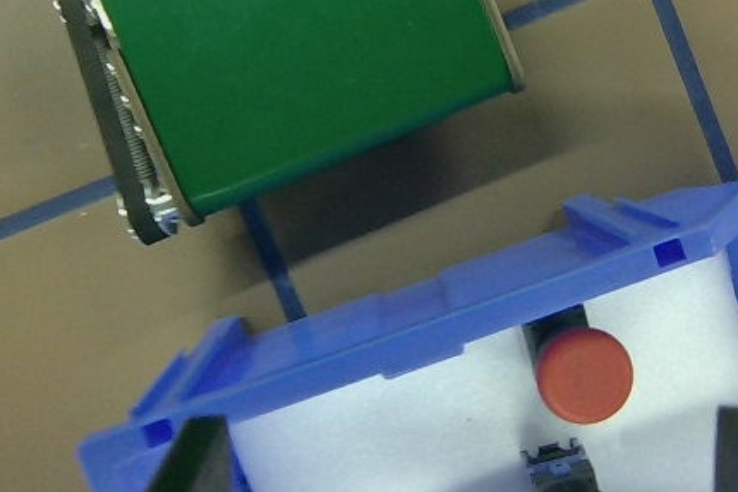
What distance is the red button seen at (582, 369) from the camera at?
approximately 13 inches

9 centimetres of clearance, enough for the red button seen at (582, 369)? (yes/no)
yes

